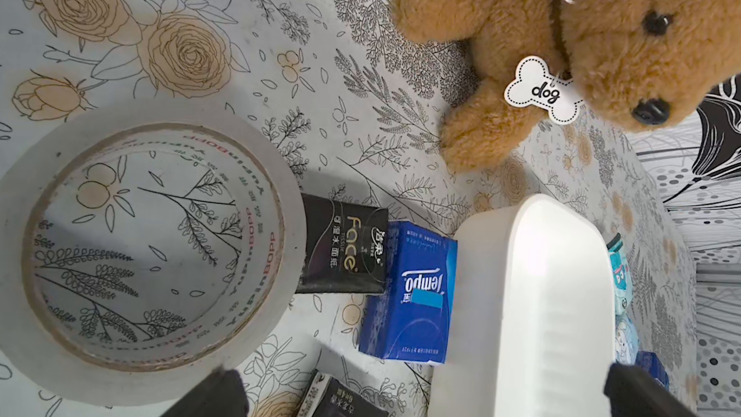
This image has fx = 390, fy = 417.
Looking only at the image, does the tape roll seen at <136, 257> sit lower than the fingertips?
No.
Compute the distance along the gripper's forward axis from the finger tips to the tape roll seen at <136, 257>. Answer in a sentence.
Moving straight along its axis, the tool tip reaches the level of the tape roll seen at <136, 257> after 2.8 in.
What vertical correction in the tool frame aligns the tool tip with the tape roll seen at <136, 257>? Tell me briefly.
The gripper should go 0.9 in down.
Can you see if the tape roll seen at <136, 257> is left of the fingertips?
yes
